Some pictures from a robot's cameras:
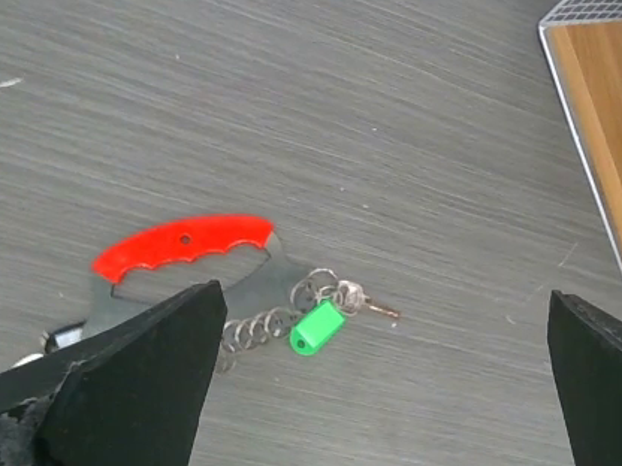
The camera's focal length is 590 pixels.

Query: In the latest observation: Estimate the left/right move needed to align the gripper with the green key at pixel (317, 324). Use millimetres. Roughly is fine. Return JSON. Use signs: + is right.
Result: {"right_mm": -49}
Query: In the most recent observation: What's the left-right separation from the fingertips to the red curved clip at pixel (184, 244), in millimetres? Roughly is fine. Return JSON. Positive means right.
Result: {"right_mm": -136}
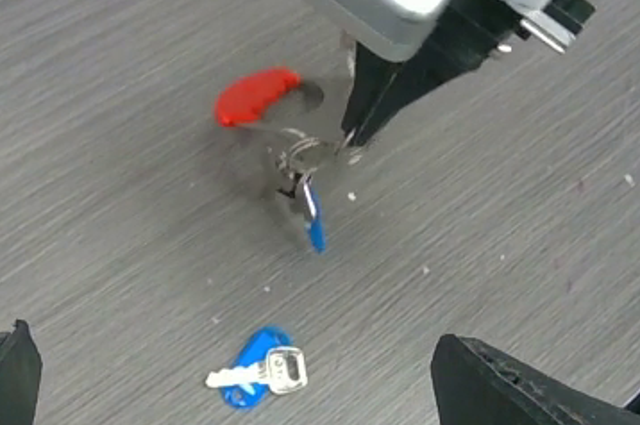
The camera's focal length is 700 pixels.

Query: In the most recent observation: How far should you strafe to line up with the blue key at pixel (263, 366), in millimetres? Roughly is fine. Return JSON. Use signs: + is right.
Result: {"right_mm": 9}
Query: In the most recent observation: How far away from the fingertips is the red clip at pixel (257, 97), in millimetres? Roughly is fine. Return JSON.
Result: {"estimate_mm": 317}
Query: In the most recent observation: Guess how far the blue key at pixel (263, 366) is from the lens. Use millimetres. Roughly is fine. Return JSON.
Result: {"estimate_mm": 374}
